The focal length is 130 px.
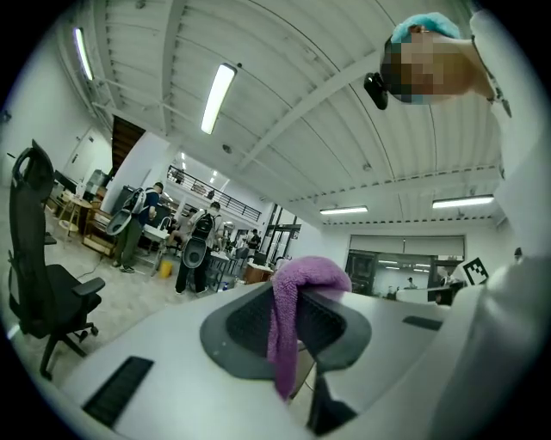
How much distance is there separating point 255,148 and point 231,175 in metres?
1.26

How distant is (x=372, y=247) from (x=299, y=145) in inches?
146.77

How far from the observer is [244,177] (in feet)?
10.19

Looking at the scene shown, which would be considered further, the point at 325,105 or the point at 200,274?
the point at 200,274

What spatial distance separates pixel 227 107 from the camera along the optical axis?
1497 mm

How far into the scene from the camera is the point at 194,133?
2.13m

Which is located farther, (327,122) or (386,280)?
(386,280)

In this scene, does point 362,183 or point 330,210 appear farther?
point 330,210

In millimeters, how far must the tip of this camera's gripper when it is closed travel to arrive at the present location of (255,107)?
2102

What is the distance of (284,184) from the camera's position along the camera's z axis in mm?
3164

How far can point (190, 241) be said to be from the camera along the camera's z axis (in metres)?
1.75

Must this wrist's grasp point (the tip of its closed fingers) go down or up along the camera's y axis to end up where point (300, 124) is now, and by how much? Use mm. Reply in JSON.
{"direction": "up", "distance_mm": 1373}

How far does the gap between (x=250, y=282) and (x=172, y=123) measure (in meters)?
3.96

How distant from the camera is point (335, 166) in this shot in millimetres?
2066

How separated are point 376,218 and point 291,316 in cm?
418.4

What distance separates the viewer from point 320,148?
181.7 cm

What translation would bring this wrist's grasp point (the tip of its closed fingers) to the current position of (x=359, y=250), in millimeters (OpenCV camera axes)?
(2681, 948, 3690)

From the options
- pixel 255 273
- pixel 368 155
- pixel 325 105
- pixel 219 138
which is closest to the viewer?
pixel 325 105

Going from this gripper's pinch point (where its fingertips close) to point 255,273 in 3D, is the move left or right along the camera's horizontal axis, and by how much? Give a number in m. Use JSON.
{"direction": "left", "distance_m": 0.532}

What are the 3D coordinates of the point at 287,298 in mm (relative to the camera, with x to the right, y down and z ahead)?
(8, 61, 92)

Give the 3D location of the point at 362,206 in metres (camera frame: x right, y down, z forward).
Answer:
(1.755, -0.277, 2.387)

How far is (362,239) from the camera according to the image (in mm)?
3837

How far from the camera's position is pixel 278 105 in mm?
1340

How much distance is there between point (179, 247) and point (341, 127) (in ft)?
13.35

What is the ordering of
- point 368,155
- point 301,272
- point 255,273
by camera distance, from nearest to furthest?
1. point 301,272
2. point 368,155
3. point 255,273

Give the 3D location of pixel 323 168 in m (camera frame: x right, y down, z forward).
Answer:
(0.847, -0.951, 2.239)

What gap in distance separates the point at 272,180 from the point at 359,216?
2.66m
